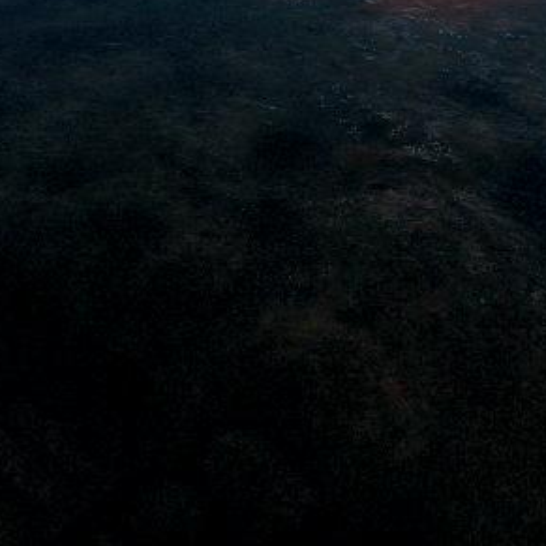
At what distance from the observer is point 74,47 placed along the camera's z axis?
6444 millimetres

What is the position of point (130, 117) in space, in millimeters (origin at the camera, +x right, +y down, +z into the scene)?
(-1229, -1374, 5090)

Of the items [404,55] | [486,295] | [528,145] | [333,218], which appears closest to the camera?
[486,295]

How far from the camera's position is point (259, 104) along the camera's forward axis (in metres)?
5.23

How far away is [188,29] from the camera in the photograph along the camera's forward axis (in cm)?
707

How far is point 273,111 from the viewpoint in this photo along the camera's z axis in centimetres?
511

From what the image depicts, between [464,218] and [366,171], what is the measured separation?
0.81 meters

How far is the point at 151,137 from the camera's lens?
4478 millimetres

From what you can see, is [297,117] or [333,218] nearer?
[333,218]

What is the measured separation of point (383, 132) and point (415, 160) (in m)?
0.67

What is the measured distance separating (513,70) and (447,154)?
2.52 m

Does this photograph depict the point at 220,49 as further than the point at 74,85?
Yes

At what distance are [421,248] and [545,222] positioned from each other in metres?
1.16

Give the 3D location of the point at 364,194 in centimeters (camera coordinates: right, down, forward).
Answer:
(61, -54, 392)

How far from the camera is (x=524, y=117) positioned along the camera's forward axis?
5.45m

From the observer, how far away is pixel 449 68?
6.36 m

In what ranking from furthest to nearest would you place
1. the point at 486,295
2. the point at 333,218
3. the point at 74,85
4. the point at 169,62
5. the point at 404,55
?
the point at 404,55 → the point at 169,62 → the point at 74,85 → the point at 333,218 → the point at 486,295

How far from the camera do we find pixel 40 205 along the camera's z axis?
3.75 metres

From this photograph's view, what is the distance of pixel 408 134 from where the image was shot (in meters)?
4.90

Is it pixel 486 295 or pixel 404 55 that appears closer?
pixel 486 295

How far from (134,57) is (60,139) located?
1.98 meters

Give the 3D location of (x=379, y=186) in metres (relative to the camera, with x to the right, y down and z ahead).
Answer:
(0.73, -0.61, 3.99)

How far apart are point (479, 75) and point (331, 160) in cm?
286
